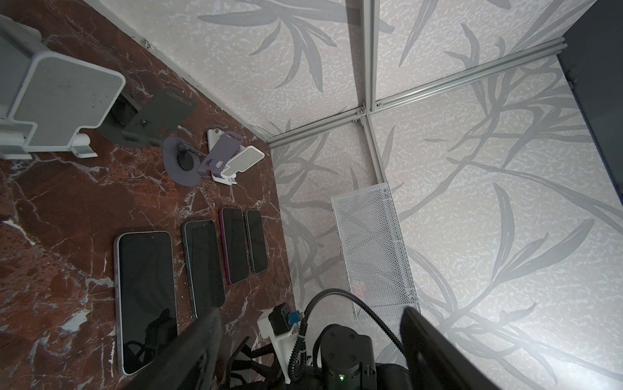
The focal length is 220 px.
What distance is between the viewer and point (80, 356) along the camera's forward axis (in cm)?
21.1

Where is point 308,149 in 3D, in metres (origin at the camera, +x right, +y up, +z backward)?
(-0.008, 0.158, -0.834)

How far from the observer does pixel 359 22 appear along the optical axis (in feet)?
1.519

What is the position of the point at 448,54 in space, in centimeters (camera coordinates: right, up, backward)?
(38.4, 36.4, -60.7)

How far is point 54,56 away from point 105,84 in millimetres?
42

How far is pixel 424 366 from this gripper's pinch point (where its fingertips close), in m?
0.045

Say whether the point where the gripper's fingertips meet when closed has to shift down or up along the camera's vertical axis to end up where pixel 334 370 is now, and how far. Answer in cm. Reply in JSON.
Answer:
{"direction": "down", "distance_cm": 14.9}

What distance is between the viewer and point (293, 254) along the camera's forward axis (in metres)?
0.801

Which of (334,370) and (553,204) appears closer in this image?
(334,370)

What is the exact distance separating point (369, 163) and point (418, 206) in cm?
20.8

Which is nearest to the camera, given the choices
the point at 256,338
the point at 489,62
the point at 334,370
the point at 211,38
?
the point at 334,370

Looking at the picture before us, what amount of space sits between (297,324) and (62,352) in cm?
25.4

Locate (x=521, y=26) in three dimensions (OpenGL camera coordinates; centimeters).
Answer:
(54.8, 40.7, -56.6)

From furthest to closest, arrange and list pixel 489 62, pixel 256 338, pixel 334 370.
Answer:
pixel 489 62 > pixel 256 338 > pixel 334 370

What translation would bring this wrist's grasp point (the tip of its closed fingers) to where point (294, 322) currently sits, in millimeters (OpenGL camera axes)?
(-24, -130, -234)

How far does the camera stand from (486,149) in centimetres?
67.9

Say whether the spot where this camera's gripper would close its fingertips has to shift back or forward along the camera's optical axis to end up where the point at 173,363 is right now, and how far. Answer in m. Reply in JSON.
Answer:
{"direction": "back", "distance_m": 0.030}

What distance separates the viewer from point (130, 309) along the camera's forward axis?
254 mm

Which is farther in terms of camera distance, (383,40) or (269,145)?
(269,145)

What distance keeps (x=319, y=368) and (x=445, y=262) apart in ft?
1.759

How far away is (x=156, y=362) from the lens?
0.064 m

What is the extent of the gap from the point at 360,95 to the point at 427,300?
25.19 inches

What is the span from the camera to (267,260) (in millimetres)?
610

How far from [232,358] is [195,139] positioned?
366 mm

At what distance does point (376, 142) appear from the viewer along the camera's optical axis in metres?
0.755

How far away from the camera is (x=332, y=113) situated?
0.778 m
